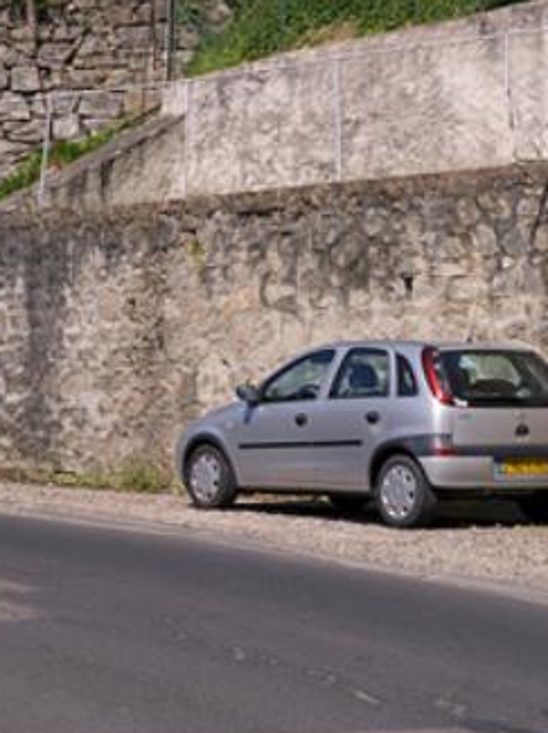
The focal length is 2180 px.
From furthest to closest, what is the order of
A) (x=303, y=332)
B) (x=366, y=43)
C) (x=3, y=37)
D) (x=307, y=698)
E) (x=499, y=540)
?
(x=3, y=37), (x=366, y=43), (x=303, y=332), (x=499, y=540), (x=307, y=698)

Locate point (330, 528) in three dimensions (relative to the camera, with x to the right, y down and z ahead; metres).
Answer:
(0.46, 1.34, 18.30)

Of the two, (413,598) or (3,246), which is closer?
(413,598)

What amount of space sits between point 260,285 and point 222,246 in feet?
2.26

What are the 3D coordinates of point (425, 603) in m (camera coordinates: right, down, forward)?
(0.93, 1.46, 13.73)

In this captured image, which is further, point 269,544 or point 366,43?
point 366,43

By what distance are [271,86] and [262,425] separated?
24.7ft

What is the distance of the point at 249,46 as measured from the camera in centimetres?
3026

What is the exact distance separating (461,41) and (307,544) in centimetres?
854

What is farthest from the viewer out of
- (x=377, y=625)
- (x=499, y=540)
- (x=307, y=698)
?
(x=499, y=540)

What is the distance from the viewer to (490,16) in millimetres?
23966

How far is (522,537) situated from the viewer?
1740 cm

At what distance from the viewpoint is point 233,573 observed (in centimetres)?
1524

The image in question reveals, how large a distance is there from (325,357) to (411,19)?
9.29 metres

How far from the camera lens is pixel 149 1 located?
3199 cm

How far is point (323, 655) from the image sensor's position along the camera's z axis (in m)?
11.6

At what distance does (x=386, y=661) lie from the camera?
37.4 feet

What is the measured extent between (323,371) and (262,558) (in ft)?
9.91

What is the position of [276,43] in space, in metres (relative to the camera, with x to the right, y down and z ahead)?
(0.04, -4.40, 29.64)

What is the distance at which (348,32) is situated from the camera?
92.1 ft

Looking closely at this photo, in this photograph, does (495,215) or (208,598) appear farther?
(495,215)

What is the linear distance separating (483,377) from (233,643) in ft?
21.0

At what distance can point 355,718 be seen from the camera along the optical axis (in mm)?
9849
